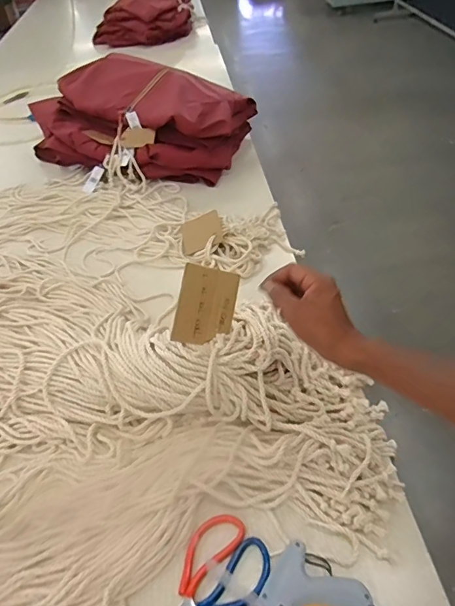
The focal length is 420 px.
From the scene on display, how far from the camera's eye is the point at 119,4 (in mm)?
2010

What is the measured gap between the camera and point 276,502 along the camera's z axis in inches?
22.07

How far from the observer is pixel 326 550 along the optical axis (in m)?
0.527

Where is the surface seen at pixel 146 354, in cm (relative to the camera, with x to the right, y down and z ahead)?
(-11.7, 7.5, 60.8)

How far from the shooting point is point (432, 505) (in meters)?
1.284

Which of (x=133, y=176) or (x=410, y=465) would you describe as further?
(x=410, y=465)

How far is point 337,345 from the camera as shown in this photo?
1.470 feet

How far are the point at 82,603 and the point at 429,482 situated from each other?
1165 millimetres

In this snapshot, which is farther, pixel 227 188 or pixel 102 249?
pixel 227 188

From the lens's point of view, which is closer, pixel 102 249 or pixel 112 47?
pixel 102 249

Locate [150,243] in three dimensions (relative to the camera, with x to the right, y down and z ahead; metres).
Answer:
(-0.175, -0.136, 0.961)

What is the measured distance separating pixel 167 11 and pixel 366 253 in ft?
4.854

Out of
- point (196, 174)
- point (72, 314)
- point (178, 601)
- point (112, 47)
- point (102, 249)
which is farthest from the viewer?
point (112, 47)

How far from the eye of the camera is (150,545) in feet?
1.747

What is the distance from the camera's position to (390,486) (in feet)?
1.832

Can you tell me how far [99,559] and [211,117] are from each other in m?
1.010

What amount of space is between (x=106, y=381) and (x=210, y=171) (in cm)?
68.3

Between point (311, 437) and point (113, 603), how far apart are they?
1.020 feet

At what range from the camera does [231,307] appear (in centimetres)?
62.8

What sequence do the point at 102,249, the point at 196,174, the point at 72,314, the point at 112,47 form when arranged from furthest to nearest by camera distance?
the point at 112,47 > the point at 196,174 > the point at 102,249 > the point at 72,314

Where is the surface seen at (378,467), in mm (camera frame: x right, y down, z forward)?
(207, 225, 578)

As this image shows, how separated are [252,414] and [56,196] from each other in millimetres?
870

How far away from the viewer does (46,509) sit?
22.75 inches
